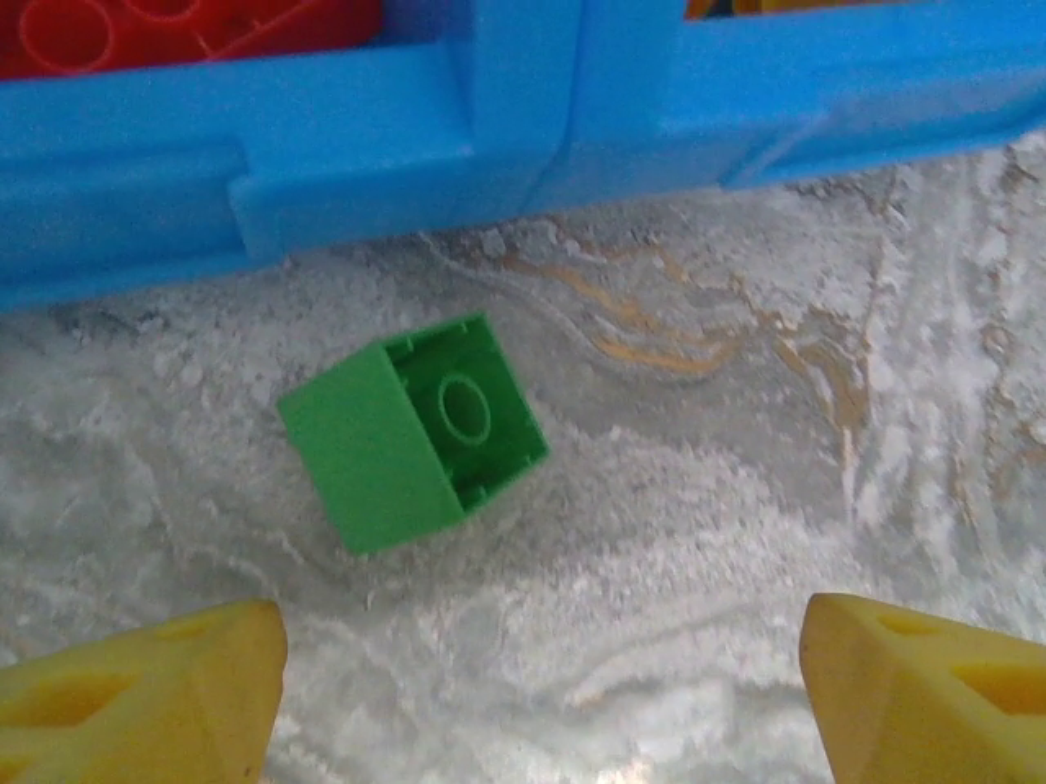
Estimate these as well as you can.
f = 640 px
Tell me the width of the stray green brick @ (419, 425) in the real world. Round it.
Approximately 0.04 meters.
